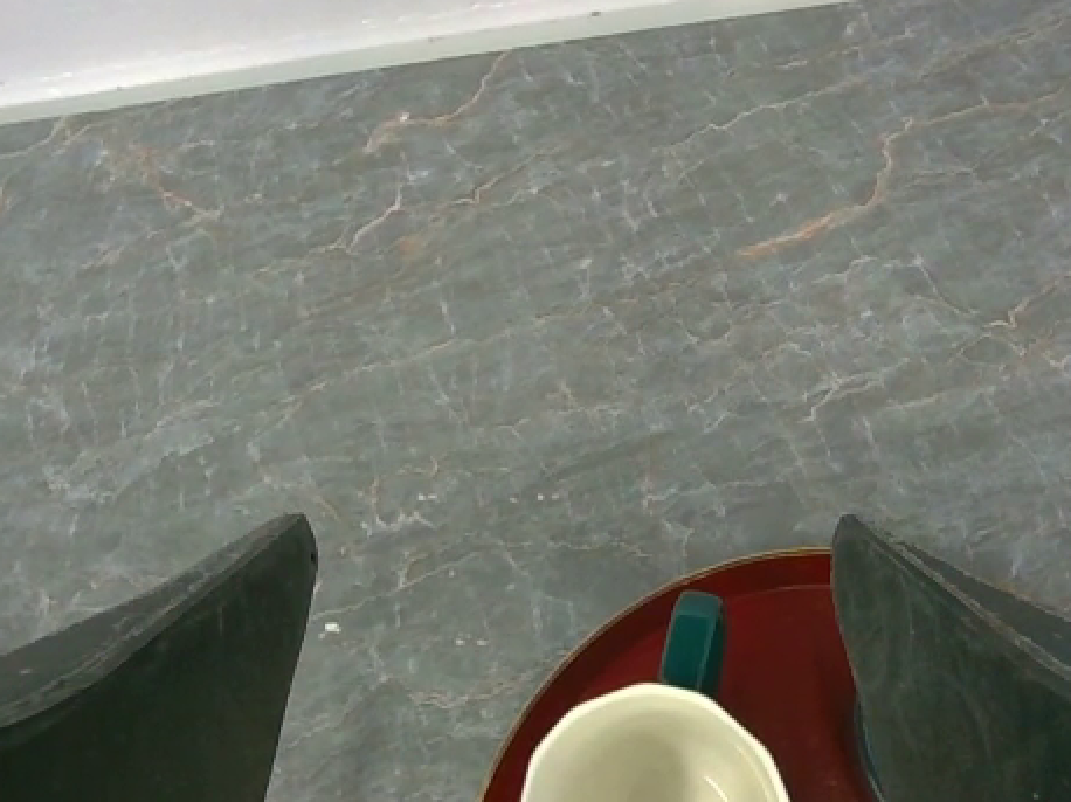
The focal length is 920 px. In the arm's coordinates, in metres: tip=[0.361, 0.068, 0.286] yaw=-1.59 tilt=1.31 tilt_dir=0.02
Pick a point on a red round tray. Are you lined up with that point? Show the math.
Red round tray: at (786, 676)
Going straight down, the gripper lands at: (665, 685)
Gap right in the picture ~ 0.041 m
Gap up in the picture ~ 0.018 m
Picture right, in the arm's axes = (cos(yaw), sin(yaw)) = (cos(-1.59), sin(-1.59)) = (-0.019, -1.000)
Picture up, in the arm's axes = (-sin(yaw), cos(yaw)) = (1.000, -0.019)
Move = gap right * picture right + gap up * picture up = 0.041 * (-0.019, -1.000) + 0.018 * (1.000, -0.019) = (0.017, -0.041) m
Target = tip + move = (0.361, 0.068) + (0.017, -0.041) = (0.378, 0.027) m
Length of the move = sqrt(0.017**2 + (-0.041)**2) = 0.044 m
Lined up (within 0.02 m)? 0.044 >= 0.02, so no
